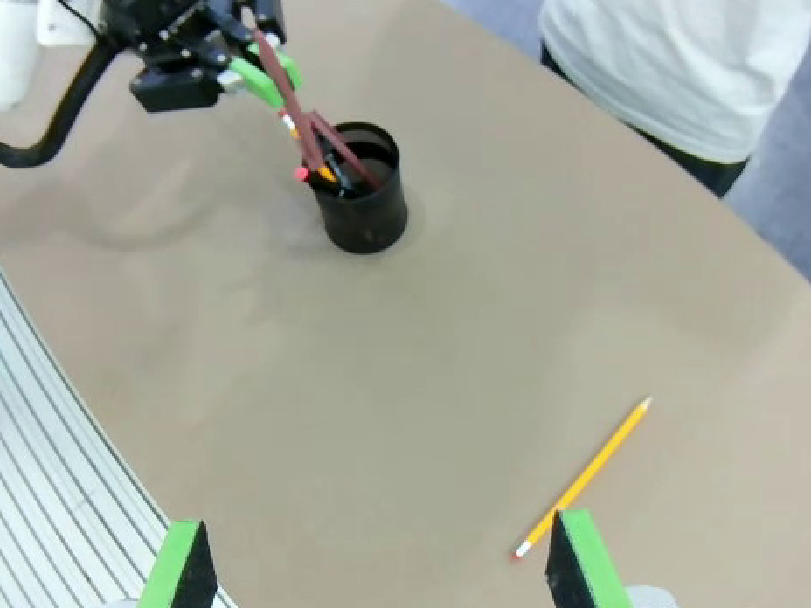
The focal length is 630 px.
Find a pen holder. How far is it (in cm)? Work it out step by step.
Position in the image: (364, 221)
Endpoints: (348, 122), (367, 252)
Span in the image = √((367 - 348)² + (252 - 122)²) = 131 px
Physical span ≈ 12.0 cm
Depth = focal length · physical span / span in the image = 630 · 12.0 / 131 = 57.7 cm
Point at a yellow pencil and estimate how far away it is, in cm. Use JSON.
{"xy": [637, 414], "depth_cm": 51.5}
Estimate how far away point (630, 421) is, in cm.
51.3
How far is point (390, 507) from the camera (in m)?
0.52
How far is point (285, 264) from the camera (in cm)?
60.3
